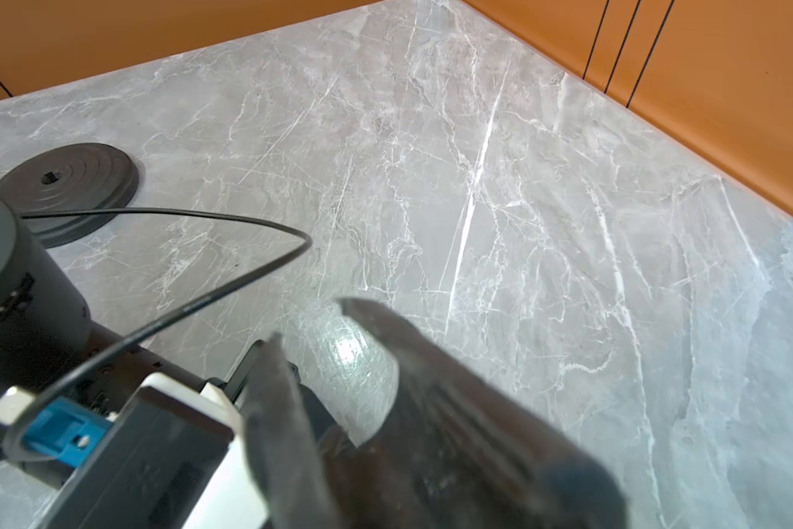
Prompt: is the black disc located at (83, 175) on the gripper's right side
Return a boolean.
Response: false

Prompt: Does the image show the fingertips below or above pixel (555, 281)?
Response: below

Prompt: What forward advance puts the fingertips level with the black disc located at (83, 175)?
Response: 26.1 cm

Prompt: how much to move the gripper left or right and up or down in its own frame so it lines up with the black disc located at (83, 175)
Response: 31.5 cm left, then 3.0 cm down

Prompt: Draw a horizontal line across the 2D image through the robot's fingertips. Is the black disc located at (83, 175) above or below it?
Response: above

